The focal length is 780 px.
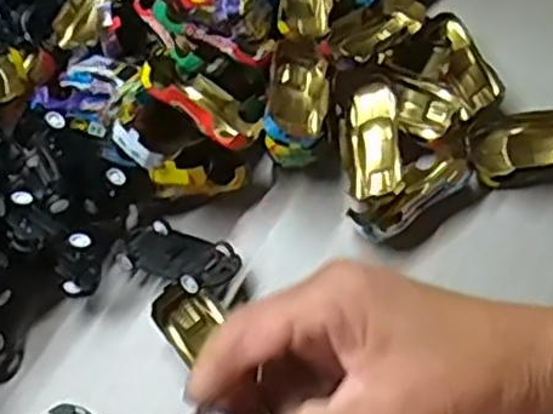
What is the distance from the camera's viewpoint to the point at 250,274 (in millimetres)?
380

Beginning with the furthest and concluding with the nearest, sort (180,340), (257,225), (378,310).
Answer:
(257,225)
(180,340)
(378,310)

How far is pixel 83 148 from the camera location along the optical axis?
39.1 cm

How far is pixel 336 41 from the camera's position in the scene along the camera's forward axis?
0.409 m

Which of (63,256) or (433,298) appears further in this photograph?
(63,256)

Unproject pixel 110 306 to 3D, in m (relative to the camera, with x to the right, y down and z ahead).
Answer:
(-0.080, 0.048, 0.383)

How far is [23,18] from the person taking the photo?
44.2 centimetres

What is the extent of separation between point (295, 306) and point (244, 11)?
0.191 metres

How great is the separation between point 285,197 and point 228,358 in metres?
0.140

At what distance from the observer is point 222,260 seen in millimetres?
366

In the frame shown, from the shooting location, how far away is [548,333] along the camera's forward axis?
0.263 m

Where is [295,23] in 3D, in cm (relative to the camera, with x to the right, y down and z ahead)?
(1.0, -9.8, 41.7)

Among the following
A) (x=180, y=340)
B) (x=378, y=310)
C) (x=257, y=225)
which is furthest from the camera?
(x=257, y=225)

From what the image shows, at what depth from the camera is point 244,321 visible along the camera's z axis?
0.268 metres

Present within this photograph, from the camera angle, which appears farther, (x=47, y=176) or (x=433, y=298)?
(x=47, y=176)

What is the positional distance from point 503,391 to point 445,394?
0.068ft

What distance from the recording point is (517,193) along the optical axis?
37.4cm

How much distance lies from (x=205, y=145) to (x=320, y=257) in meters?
0.077

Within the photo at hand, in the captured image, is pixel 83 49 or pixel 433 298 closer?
pixel 433 298

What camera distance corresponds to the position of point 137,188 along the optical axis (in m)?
0.393

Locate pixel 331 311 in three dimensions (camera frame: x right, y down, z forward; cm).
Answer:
(1.8, 3.4, 25.7)

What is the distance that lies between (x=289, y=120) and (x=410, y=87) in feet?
0.225

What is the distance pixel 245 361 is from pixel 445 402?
68 mm
